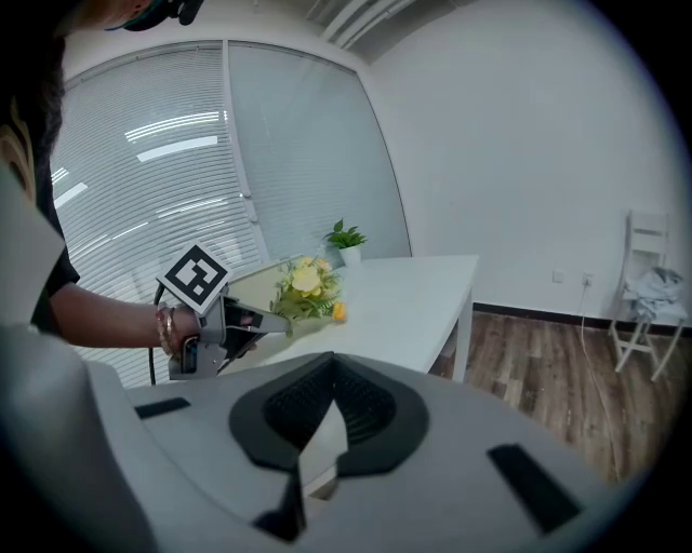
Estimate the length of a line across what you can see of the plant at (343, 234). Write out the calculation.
True size ≈ 13.7 cm
Edges: (334, 225), (355, 246)
Apparent size = √((355 − 334)² + (246 − 225)²) = 30 px
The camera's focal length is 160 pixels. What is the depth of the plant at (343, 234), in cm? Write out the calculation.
Distance from the camera = focal length × true size ÷ apparent size = 160 × 13.7 ÷ 30 = 73.1 cm
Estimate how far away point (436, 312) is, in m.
0.260
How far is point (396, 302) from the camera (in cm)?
33.9
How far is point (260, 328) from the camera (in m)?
0.203
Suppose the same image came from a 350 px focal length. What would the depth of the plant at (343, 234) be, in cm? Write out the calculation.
Distance from the camera = focal length × true size ÷ apparent size = 350 × 13.7 ÷ 30 = 159.8 cm
